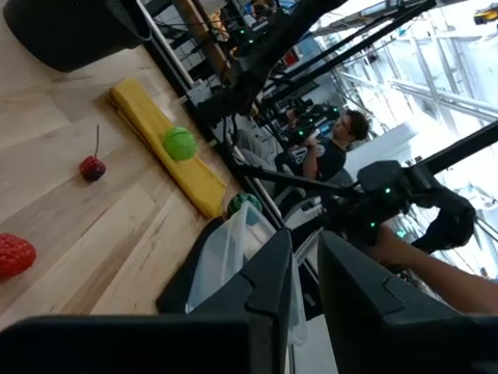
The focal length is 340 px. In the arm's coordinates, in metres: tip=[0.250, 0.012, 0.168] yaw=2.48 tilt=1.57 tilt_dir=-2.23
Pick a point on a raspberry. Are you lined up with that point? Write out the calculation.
Raspberry: pixel (8, 255)
Where the gripper would land if lowered vertically: left of the picture
Gap right in the picture ~ -0.046 m (as if seen from straight overhead; perspective puts the point's pixel right of the landing spot)
Gap up in the picture ~ 0.081 m
Picture right, in the arm's axes = (cos(yaw), sin(yaw)) = (cos(2.48), sin(2.48)) = (-0.789, 0.614)
Picture up, in the arm's axes = (-sin(yaw), cos(yaw)) = (-0.614, -0.789)
Move = gap right * picture right + gap up * picture up = -0.046 * (-0.789, 0.614) + 0.081 * (-0.614, -0.789) = (-0.013, -0.092) m
Goal = tip + move = (0.250, 0.012) + (-0.013, -0.092) = (0.237, -0.080) m
Distance to move = sqrt((-0.013)**2 + (-0.092)**2) = 0.093 m
Lined up (within 0.02 m)? 0.093 >= 0.02, so no
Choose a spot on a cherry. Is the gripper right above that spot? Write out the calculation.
Cherry: pixel (92, 167)
Where the gripper would land if lowered vertically: left of the picture
Gap right in the picture ~ -0.068 m (as if seen from straight overhead; perspective puts the point's pixel right of the landing spot)
Gap up in the picture ~ 0.213 m
Picture right, in the arm's axes = (cos(yaw), sin(yaw)) = (cos(2.48), sin(2.48)) = (-0.789, 0.614)
Picture up, in the arm's axes = (-sin(yaw), cos(yaw)) = (-0.614, -0.789)
Move = gap right * picture right + gap up * picture up = -0.068 * (-0.789, 0.614) + 0.213 * (-0.614, -0.789) = (-0.077, -0.210) m
Goal = tip + move = (0.250, 0.012) + (-0.077, -0.210) = (0.173, -0.198) m
Distance to move = sqrt((-0.077)**2 + (-0.210)**2) = 0.224 m
Lined up (within 0.02 m)? 0.224 >= 0.02, so no
